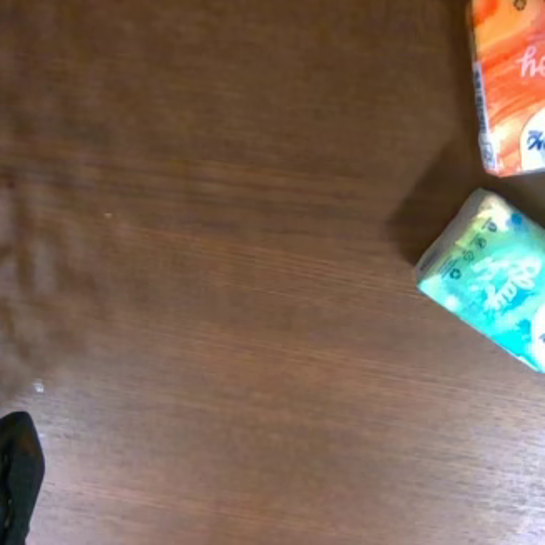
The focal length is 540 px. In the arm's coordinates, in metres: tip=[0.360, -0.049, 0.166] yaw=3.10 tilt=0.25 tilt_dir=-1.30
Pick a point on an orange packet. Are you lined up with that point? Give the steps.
Orange packet: at (544, 19)
Going straight down, the gripper lands at: (336, 238)
Offset right in the picture ~ 0.079 m
Offset up in the picture ~ 0.095 m
Picture right, in the arm's axes = (cos(yaw), sin(yaw)) = (cos(3.10), sin(3.10)) = (-0.999, 0.042)
Picture up, in the arm's axes = (-sin(yaw), cos(yaw)) = (-0.042, -0.999)
Move = offset right * picture right + offset up * picture up = 0.079 * (-0.999, 0.042) + 0.095 * (-0.042, -0.999) = (-0.083, -0.092) m
New position = tip + move = (0.360, -0.049) + (-0.083, -0.092) = (0.277, -0.141) m
Length of the move = sqrt((-0.083)**2 + (-0.092)**2) = 0.124 m
Lined up (within 0.02 m)? 0.124 >= 0.02, so no
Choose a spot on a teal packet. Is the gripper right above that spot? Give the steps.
Teal packet: at (499, 272)
Going straight down, the gripper lands at: (336, 238)
Offset right in the picture ~ 0.071 m
Offset up in the picture ~ -0.007 m
Picture right, in the arm's axes = (cos(yaw), sin(yaw)) = (cos(3.10), sin(3.10)) = (-0.999, 0.042)
Picture up, in the arm's axes = (-sin(yaw), cos(yaw)) = (-0.042, -0.999)
Move = offset right * picture right + offset up * picture up = 0.071 * (-0.999, 0.042) + (-0.007) * (-0.042, -0.999) = (-0.071, 0.010) m
New position = tip + move = (0.360, -0.049) + (-0.071, 0.010) = (0.289, -0.039) m
Length of the move = sqrt((-0.071)**2 + 0.010**2) = 0.072 m
Lined up (within 0.02 m)? 0.072 >= 0.02, so no
